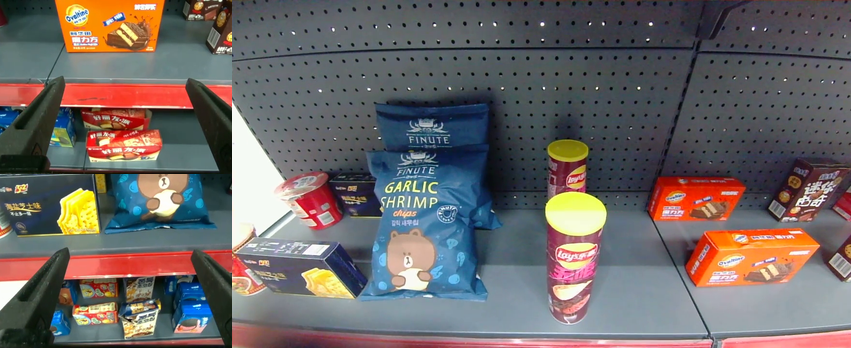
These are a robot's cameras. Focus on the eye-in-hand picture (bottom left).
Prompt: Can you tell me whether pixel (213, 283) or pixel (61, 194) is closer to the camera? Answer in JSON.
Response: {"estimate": "pixel (213, 283)"}

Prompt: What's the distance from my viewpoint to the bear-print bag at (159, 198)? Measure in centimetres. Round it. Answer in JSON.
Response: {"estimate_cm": 26}

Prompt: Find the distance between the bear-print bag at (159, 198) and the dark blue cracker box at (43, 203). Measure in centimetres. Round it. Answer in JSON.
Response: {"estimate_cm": 19}

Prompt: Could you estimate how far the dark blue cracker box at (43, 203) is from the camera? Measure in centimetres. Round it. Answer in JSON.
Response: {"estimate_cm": 26}

